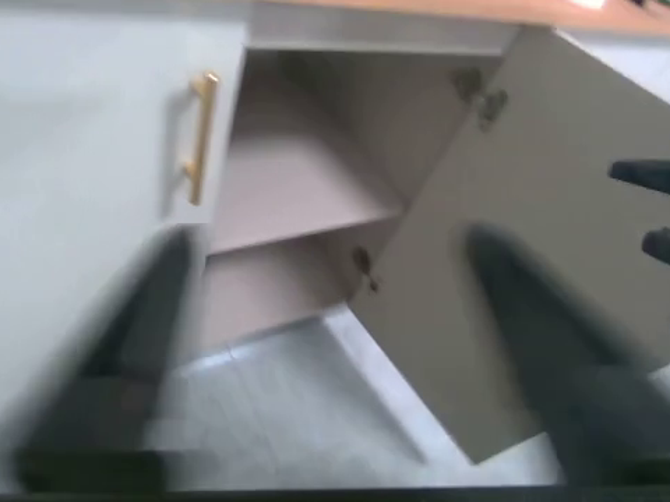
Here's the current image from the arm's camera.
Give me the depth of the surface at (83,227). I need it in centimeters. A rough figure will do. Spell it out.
Forty-five centimetres.
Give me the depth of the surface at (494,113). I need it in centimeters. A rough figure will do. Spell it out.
Sixty-five centimetres.
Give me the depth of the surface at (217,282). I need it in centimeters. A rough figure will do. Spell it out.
Ninety centimetres.
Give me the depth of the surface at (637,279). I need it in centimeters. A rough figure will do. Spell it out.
Fifty-seven centimetres.
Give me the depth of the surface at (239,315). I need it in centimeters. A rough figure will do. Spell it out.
Eighty-nine centimetres.
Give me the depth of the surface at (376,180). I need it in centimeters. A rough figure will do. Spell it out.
Eighty-five centimetres.
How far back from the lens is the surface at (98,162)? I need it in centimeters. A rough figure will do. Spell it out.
Forty centimetres.
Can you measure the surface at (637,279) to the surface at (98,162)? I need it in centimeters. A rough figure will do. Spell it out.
Sixty-one centimetres.
